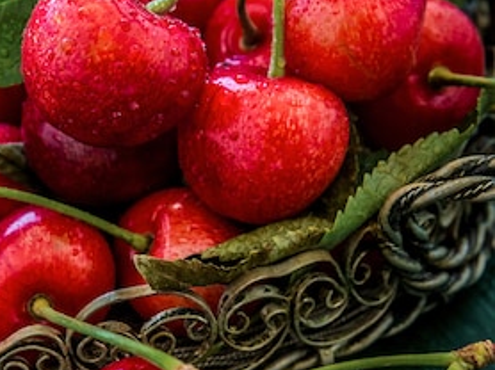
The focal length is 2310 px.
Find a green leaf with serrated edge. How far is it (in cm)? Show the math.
Location: (259, 237)
Endpoints: (157, 289), (357, 185)
Size in the image = √((357 − 157)² + (289 − 185)²) = 225 px
True size ≈ 3.0 cm
Depth = focal length × true size / size in the image = 2310 × 3.0 / 225 = 30.8 cm
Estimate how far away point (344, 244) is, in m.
0.315
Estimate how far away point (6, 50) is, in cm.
32.1
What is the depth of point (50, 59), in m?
0.299
